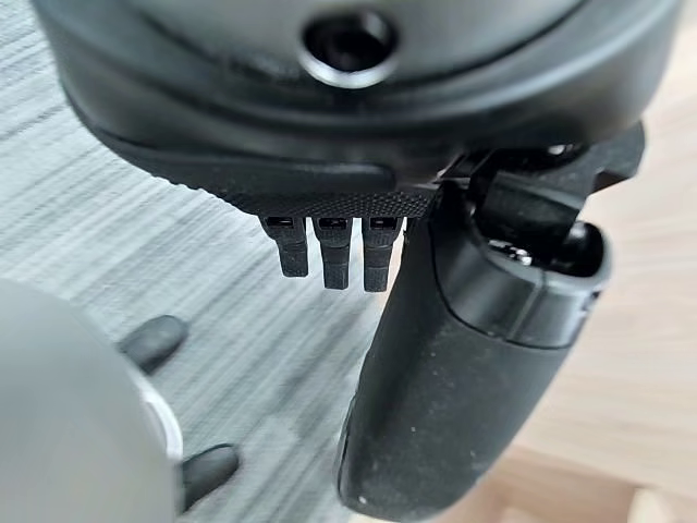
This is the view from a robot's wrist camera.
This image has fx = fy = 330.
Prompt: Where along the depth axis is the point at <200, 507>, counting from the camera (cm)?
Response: 55.2

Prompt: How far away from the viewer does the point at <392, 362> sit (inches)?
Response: 2.6

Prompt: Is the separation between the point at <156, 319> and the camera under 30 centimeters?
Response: No

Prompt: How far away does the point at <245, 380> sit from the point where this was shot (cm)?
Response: 60.9

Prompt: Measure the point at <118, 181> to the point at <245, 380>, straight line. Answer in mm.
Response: 404

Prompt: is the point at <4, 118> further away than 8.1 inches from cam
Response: Yes

